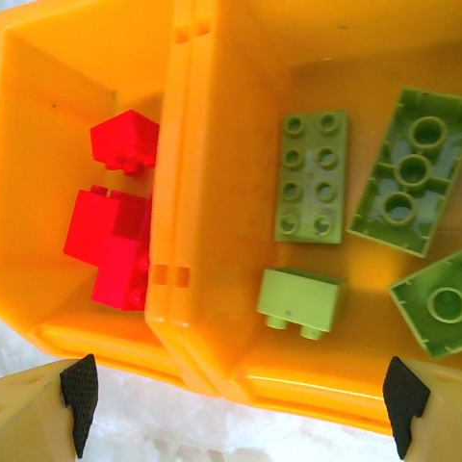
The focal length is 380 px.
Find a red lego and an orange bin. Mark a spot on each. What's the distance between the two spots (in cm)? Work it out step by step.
Red lego: at (124, 141), depth ~ 20.5 cm
Orange bin: at (216, 69), depth ~ 13.5 cm
Offset across the image ~ 5.4 cm
Depth offset = 20.5 - 13.5 = 7.0 cm
Total distance = sqrt(offset across the image**2 + depth offset**2) = sqrt(5.4**2 + 7.0**2) = 8.8 cm
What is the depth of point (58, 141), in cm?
21.4
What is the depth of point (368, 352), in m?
0.164
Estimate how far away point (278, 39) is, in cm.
17.4
